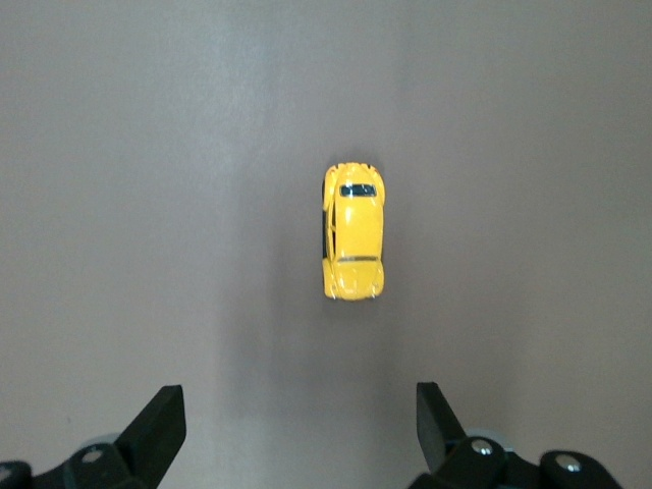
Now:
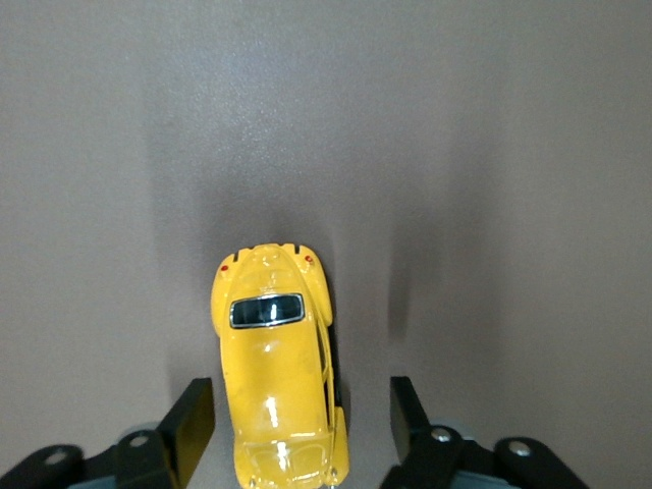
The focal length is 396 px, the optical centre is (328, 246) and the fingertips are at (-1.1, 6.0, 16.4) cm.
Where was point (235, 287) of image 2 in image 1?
[341, 179]
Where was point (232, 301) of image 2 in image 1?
[340, 184]
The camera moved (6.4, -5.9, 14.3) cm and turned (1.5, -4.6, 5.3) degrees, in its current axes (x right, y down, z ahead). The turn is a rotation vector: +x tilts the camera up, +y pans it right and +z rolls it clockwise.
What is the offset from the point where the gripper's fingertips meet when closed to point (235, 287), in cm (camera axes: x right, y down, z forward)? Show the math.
Match in image 1: (341, 179)
Lens distortion: small
Without the rotation = (341, 179) rotated by (-1.5, 4.6, -5.3) degrees = (367, 187)
Disparity in x = 367 - 235 = 132 px
Pixels from centre = 367 - 328 = 39 px
Depth = (focal length × move right - pixels from centre × move ahead) / disparity = (396 × 6.4 - 39 × 14.3) / 132 = (2534.4 - 557.7) / 132 = 1976.7 / 132 = 15.0 cm
Right of the camera = (x - centre x) × depth / focal length = (235 - 328) × 15.0 / 396 = -3.5 cm
Down from the camera = (y - centre y) × depth / focal length = (287 - 246) × 15.0 / 396 = 1.6 cm
From the fingertips = (right, down, depth) - fingertips = (-3.5, 1.6, 15.0) - (-1.1, 6.0, 16.4) = (-2.4, -4.4, -1.4) cm
If I closed now, would that point be between the fingertips? no
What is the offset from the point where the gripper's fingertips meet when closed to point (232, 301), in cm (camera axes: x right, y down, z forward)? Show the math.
Match in image 1: (340, 184)
Lens distortion: small
Without the rotation = (340, 184) rotated by (-1.5, 4.6, -5.3) degrees = (366, 192)
Disparity in x = 366 - 232 = 134 px
Pixels from centre = 366 - 328 = 38 px
Depth = (focal length × move right - pixels from centre × move ahead) / disparity = (396 × 6.4 - 38 × 14.3) / 134 = (2534.4 - 543.4) / 134 = 1991 / 134 = 14.9 cm
Right of the camera = (x - centre x) × depth / focal length = (232 - 328) × 14.9 / 396 = -3.6 cm
Down from the camera = (y - centre y) × depth / focal length = (301 - 246) × 14.9 / 396 = 2.1 cm
From the fingertips = (right, down, depth) - fingertips = (-3.6, 2.1, 14.9) - (-1.1, 6.0, 16.4) = (-2.5, -3.9, -1.5) cm
If I closed now, would that point be between the fingertips? no
